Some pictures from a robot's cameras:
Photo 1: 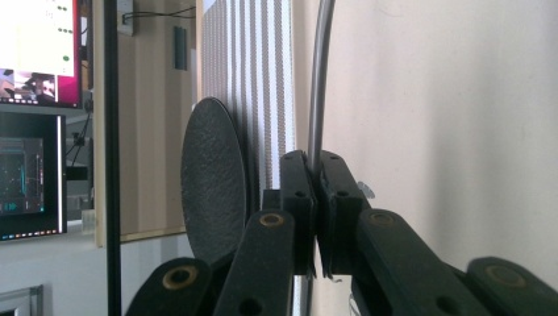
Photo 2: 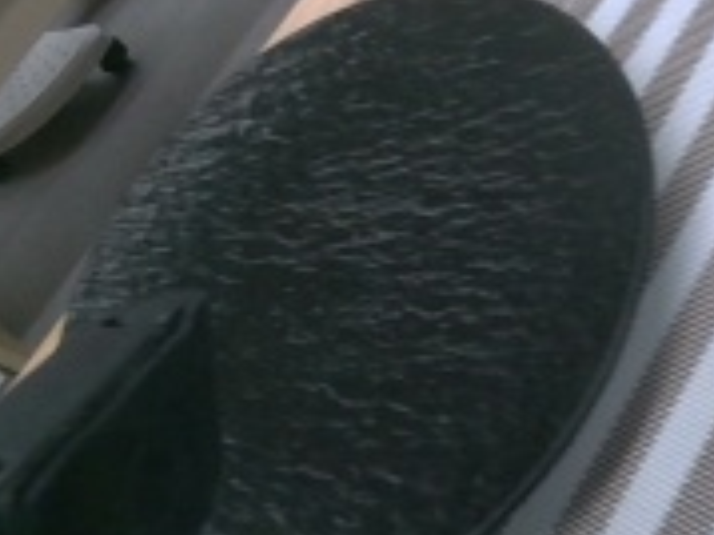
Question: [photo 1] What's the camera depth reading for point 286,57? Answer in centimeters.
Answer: I'd say 23.6 cm.

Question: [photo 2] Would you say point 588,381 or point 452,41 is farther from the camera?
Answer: point 452,41

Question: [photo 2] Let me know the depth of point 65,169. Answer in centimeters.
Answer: It's roughly 172.7 cm from the lens.

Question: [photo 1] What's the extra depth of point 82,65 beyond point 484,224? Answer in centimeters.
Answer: 133.3 cm.

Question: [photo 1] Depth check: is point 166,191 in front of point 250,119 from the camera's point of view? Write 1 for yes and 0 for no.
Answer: 0

